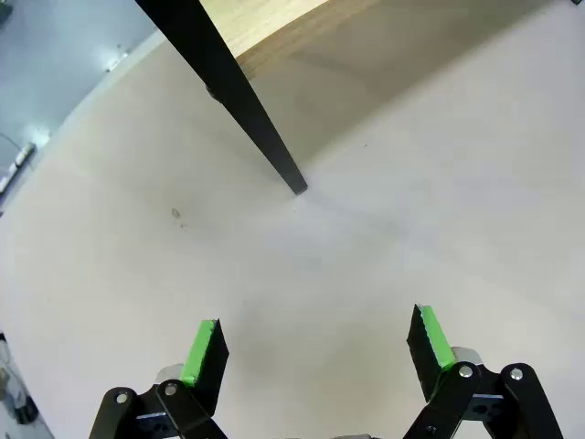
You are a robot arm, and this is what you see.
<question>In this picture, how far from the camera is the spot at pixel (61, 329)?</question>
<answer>The estimated depth of the spot at pixel (61, 329) from the camera is 273mm.</answer>
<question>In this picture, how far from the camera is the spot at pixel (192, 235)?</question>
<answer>The estimated depth of the spot at pixel (192, 235) from the camera is 256mm.</answer>
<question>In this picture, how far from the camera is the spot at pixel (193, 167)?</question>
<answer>The estimated depth of the spot at pixel (193, 167) from the camera is 263mm.</answer>
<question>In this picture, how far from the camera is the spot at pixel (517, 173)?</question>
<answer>The estimated depth of the spot at pixel (517, 173) from the camera is 219mm.</answer>
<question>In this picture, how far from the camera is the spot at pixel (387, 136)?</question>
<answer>The estimated depth of the spot at pixel (387, 136) from the camera is 240mm.</answer>
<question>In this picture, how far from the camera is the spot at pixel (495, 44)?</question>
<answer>The estimated depth of the spot at pixel (495, 44) from the camera is 230mm.</answer>
